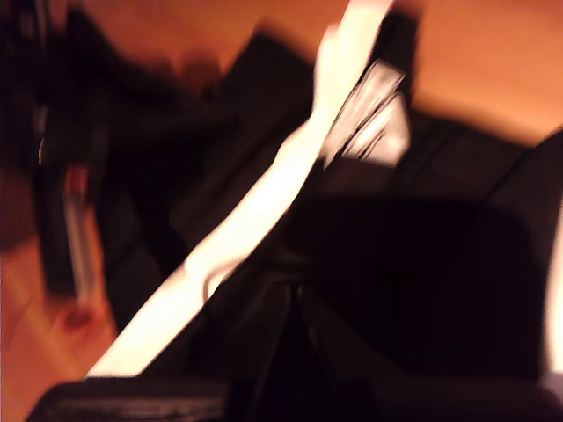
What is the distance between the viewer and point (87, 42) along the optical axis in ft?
0.589

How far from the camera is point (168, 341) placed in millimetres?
235

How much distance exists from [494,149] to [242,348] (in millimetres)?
165

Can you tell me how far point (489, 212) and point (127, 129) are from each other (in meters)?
0.169

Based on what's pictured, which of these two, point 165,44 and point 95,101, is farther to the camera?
point 165,44

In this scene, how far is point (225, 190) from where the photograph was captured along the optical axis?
254 mm

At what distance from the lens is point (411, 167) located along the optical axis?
20.8cm

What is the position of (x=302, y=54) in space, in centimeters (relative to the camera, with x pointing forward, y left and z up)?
(26.3, -1.0, 10.3)

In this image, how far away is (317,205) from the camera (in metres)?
0.221

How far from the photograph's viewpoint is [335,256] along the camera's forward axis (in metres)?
0.208

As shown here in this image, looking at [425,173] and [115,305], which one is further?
[115,305]

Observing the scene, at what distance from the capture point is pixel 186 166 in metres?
0.272

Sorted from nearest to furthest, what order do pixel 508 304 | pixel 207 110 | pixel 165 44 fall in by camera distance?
pixel 508 304 < pixel 207 110 < pixel 165 44

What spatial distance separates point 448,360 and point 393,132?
11.6cm

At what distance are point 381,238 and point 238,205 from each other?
0.293ft

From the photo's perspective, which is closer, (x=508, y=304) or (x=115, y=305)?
(x=508, y=304)

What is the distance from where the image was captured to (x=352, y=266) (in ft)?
0.667

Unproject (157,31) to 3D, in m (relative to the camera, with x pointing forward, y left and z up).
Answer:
(0.347, 0.112, 0.155)

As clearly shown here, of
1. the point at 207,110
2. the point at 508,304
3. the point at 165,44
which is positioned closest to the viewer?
the point at 508,304

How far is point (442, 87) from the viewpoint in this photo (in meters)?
0.226

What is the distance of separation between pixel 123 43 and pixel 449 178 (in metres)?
0.308

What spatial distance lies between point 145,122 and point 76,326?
0.537 ft

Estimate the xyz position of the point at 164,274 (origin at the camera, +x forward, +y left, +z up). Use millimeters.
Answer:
(255, 77, -41)
